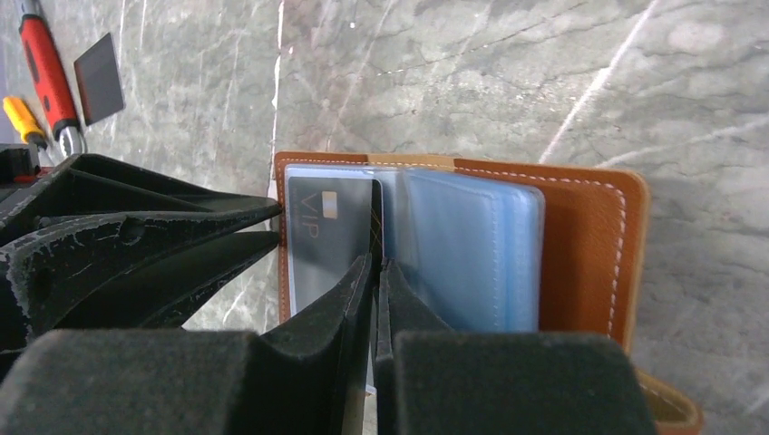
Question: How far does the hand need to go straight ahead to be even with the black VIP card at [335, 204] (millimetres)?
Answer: 23 mm ahead.

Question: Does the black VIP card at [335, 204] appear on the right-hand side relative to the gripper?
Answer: no

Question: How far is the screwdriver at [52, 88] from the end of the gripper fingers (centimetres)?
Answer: Estimated at 36 cm.

